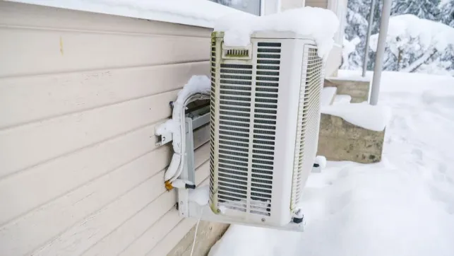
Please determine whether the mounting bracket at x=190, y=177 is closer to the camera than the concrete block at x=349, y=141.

yes

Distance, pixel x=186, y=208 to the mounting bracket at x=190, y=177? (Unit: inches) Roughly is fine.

Straight line: 4 in.

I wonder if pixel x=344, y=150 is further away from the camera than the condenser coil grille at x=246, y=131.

yes

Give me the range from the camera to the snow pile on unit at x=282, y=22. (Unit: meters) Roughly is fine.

Roughly 1.13 m from the viewpoint.

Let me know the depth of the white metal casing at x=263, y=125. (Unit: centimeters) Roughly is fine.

Somewhere near 119 cm.

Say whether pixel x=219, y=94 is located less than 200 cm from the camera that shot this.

yes

